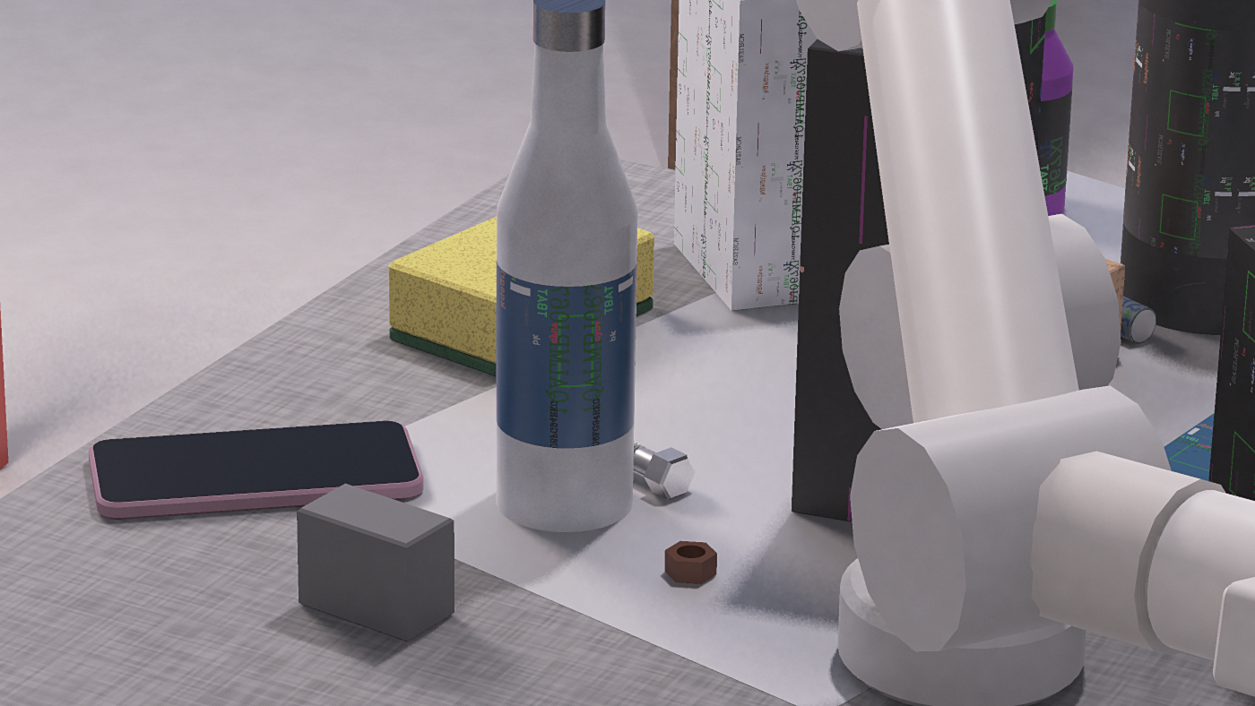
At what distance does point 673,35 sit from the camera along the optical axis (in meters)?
3.773

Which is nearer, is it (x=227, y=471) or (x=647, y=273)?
(x=227, y=471)

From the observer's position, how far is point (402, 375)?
1.863 m

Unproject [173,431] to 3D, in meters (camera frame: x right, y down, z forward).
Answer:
(-0.206, 0.036, 1.802)

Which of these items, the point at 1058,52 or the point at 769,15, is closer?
the point at 769,15

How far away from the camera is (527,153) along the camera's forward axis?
1.664 metres

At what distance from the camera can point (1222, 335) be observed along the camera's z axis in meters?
1.615

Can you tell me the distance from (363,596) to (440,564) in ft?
0.112

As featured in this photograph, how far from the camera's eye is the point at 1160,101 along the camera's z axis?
1890 millimetres

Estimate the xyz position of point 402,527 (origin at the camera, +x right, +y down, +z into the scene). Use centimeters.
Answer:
(-9.1, 7.1, 161.4)

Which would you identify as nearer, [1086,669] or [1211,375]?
[1086,669]

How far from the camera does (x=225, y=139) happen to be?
3.932 m

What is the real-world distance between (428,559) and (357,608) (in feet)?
0.127

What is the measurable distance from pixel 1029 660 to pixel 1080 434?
10.70 inches

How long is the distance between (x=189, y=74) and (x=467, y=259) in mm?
2258

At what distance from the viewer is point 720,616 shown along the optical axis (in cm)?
164.2

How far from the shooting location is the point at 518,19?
14.047 feet
